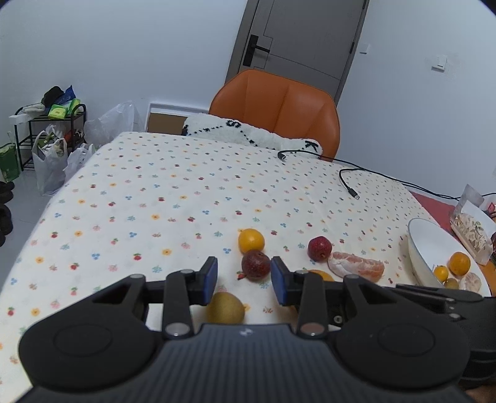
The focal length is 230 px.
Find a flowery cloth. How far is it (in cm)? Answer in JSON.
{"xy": [154, 205], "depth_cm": 23.5}
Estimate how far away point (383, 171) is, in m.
1.160
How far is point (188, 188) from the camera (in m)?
0.279
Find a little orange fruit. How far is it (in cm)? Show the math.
Pixel: (250, 240)
Edges: (238, 242), (263, 238)
Size in the image = sqrt((263 - 238)^2 + (242 - 238)^2) = 25 px
True size ≈ 2.3 cm
Distance from the camera = focal length * true size / size in the image = 230 * 2.3 / 25 = 21.2 cm
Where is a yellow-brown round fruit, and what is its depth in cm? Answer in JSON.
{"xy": [224, 308], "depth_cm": 13.8}
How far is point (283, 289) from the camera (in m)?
0.108
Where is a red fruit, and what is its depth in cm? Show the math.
Pixel: (319, 251)
Edges: (319, 236), (319, 261)
Size in the image = 261 - 236 = 25 px
True size ≈ 2.5 cm
Distance from the camera = focal length * true size / size in the image = 230 * 2.5 / 25 = 23.0 cm
